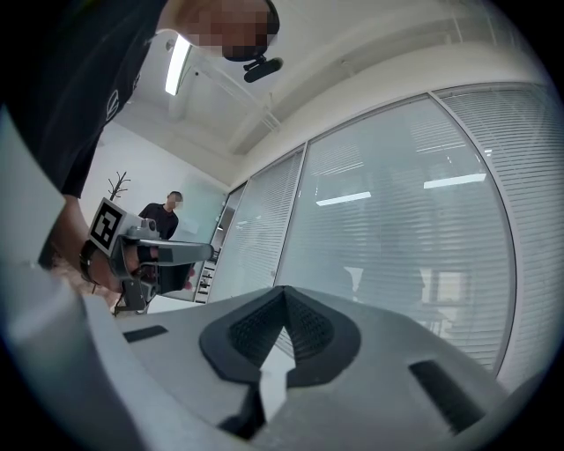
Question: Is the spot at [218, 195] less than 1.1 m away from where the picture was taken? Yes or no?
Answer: no

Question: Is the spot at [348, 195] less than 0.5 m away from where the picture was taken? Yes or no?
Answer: no

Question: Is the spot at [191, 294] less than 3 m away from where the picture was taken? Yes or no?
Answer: yes

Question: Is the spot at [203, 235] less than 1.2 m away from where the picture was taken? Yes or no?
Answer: no

